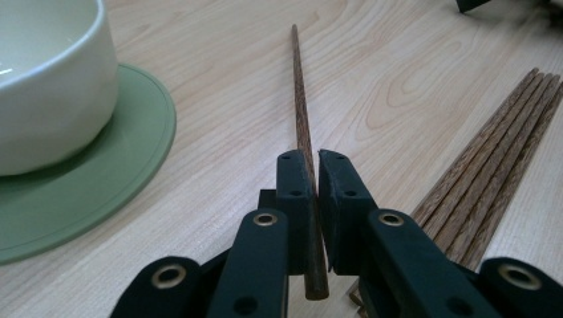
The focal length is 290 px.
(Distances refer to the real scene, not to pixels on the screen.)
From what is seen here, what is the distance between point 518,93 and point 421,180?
0.428 feet

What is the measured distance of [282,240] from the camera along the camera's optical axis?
0.06 meters

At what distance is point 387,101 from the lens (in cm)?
21.3

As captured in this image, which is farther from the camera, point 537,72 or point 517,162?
point 537,72

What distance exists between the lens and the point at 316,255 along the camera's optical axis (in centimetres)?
7.8

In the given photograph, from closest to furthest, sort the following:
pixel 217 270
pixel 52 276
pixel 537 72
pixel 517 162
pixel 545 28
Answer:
1. pixel 217 270
2. pixel 52 276
3. pixel 517 162
4. pixel 537 72
5. pixel 545 28

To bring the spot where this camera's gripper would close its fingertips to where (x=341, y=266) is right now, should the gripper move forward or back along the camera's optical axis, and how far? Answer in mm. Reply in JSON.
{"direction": "back", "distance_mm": 33}

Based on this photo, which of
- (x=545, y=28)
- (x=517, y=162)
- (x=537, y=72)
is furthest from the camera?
(x=545, y=28)

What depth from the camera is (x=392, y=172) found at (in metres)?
0.17

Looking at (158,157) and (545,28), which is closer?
(158,157)

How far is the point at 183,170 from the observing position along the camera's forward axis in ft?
0.55

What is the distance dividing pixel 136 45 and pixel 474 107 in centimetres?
27.7

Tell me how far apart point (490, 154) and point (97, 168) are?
23.9 centimetres

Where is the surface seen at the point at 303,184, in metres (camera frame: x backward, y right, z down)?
(-0.085, 0.006, 0.007)

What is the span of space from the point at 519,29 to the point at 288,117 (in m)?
0.27

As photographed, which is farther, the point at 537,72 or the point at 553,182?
the point at 537,72

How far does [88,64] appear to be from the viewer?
0.417ft

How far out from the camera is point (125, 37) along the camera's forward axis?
253 millimetres

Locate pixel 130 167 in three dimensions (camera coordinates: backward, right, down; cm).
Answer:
(-16.3, -8.6, 0.5)

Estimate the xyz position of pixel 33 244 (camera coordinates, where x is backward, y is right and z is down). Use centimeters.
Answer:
(-13.5, -11.7, 4.0)

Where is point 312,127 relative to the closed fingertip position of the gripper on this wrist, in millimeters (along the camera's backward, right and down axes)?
(-80, 11, -29)

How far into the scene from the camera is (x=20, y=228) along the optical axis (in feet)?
0.46

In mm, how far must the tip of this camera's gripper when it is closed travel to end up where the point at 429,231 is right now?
81

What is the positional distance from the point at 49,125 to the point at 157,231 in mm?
67

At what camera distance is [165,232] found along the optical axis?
0.14m

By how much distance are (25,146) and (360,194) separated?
141 millimetres

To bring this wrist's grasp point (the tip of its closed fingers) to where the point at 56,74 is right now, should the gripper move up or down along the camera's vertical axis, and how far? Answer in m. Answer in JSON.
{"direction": "up", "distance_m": 0.041}
